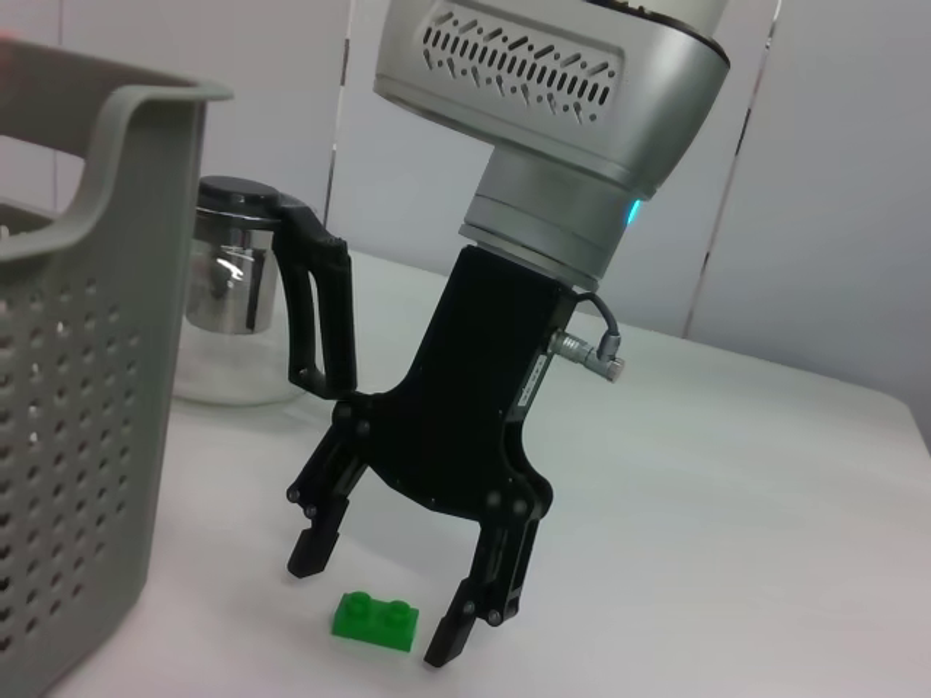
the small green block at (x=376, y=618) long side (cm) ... 3.2
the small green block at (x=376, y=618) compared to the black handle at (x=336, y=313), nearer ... small green block
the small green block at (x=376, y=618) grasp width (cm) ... 1.7
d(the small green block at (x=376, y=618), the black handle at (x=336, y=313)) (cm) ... 19.2
